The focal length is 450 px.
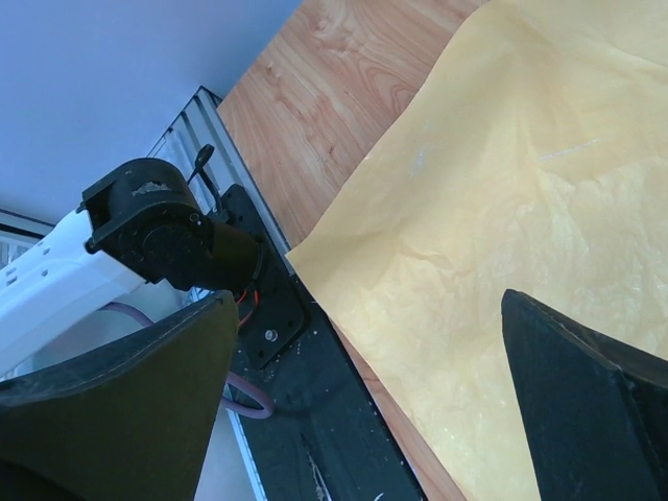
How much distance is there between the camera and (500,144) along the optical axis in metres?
0.31

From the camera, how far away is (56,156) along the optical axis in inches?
23.89

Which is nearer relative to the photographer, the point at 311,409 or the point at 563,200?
the point at 563,200

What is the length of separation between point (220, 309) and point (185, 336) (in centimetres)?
2.6

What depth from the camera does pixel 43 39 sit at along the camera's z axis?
512mm

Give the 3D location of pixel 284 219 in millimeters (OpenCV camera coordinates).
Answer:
(-47, -30, 441)

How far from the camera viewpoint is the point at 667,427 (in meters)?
0.06

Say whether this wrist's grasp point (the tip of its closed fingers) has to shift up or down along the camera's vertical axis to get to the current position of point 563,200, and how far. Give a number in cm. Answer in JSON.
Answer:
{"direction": "up", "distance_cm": 4.8}

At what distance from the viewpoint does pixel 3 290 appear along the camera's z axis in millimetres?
338

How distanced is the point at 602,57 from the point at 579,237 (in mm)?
125

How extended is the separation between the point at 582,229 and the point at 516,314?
0.16 meters

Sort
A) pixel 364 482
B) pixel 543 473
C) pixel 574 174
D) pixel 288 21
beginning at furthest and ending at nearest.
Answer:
pixel 288 21
pixel 364 482
pixel 574 174
pixel 543 473

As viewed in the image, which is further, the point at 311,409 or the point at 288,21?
the point at 288,21

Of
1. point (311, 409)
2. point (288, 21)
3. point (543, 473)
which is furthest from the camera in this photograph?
point (288, 21)

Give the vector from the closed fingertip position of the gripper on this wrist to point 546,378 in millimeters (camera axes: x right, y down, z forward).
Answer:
(47, 15, -42)

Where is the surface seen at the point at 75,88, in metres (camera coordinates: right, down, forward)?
(-0.309, -0.195, 0.560)

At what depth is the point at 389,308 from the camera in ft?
1.08

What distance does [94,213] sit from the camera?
1.137 ft

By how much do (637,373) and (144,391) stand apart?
0.308ft

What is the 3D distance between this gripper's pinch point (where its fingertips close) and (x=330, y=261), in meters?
0.22

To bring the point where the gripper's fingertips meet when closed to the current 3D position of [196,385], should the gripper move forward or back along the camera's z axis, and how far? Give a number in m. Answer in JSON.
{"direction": "back", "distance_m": 0.031}

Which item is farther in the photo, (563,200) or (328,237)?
(328,237)

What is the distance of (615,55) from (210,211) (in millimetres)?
399

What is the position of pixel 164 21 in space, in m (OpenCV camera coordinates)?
(-0.201, -0.274, 0.548)

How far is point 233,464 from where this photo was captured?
1.263 feet

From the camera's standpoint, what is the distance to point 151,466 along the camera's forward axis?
0.317 ft
